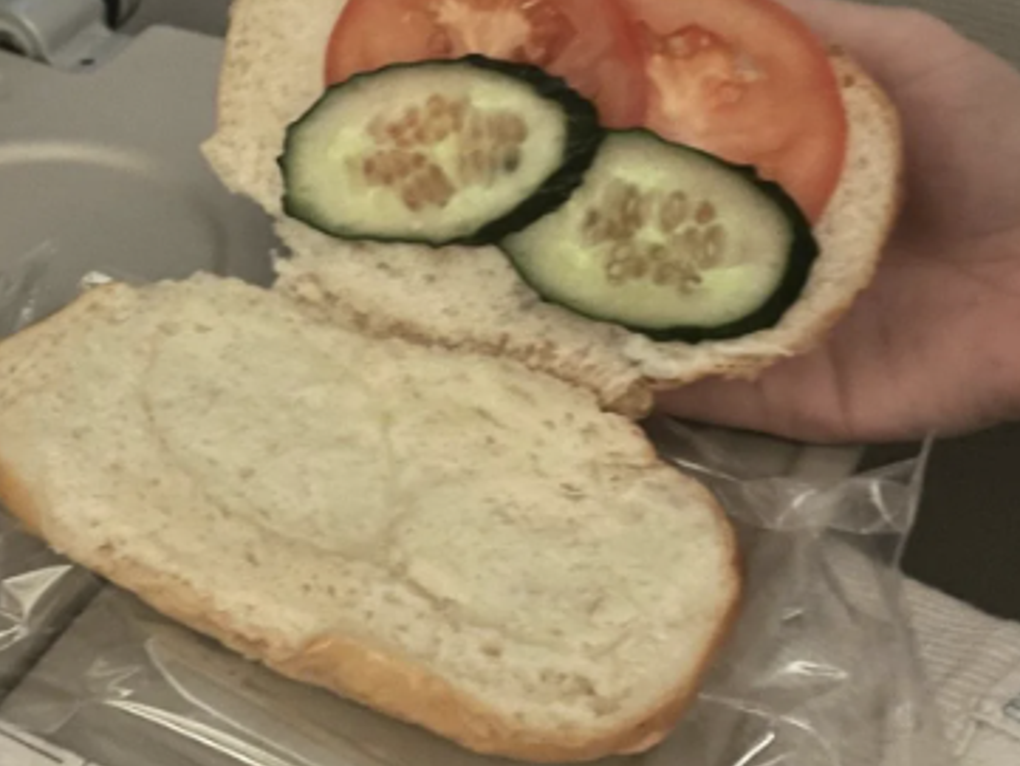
1. I'm curious how long the cucumber slice at <439, 151> is.
0.053 m
